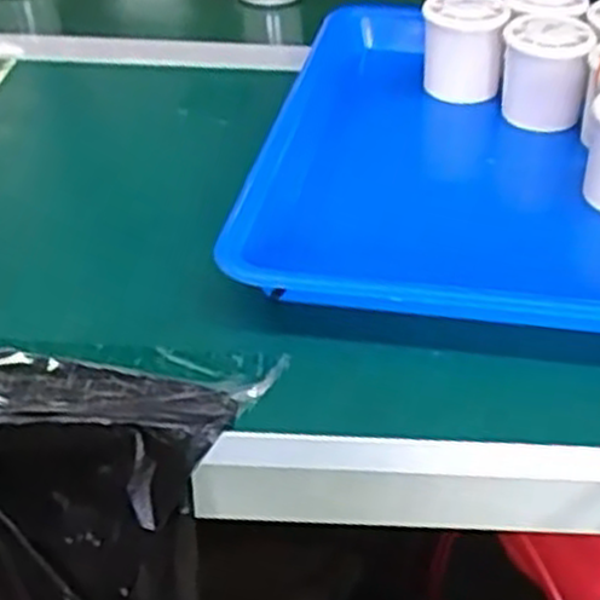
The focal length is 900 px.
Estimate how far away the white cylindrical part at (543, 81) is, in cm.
58.6
